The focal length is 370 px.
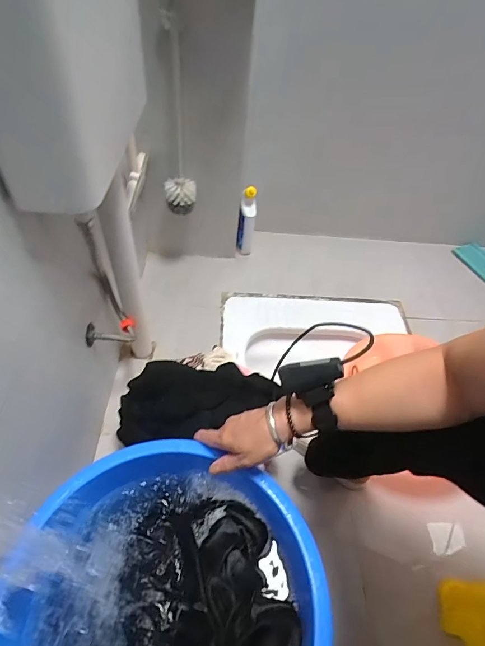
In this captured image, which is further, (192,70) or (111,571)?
(192,70)

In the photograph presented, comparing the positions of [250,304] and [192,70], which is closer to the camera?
[192,70]

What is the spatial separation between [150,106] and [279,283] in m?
0.672

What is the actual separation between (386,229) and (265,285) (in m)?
0.438

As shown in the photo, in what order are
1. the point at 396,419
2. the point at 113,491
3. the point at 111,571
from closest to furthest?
1. the point at 396,419
2. the point at 111,571
3. the point at 113,491

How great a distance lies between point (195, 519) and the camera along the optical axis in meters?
0.494

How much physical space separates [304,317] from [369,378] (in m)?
0.733

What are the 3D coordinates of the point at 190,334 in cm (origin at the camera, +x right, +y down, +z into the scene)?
(-14.7, 3.3, 105.5)

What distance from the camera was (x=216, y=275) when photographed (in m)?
1.212

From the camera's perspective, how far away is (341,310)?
1.135 m

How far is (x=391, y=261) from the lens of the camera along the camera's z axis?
1297mm

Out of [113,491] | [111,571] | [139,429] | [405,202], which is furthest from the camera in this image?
[405,202]

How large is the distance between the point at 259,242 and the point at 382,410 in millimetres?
922

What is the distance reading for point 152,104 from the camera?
0.815m

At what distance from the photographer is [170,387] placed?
2.076ft

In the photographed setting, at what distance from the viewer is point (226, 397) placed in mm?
644

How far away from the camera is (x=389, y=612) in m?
0.680

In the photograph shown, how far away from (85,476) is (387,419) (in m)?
0.368

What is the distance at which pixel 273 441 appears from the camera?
0.429 m

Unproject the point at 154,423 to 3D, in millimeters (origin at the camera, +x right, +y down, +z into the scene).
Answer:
(-146, 168, 619)

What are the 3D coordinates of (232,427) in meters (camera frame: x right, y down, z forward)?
(-0.012, 0.130, 0.461)

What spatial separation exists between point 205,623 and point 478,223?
4.469 ft
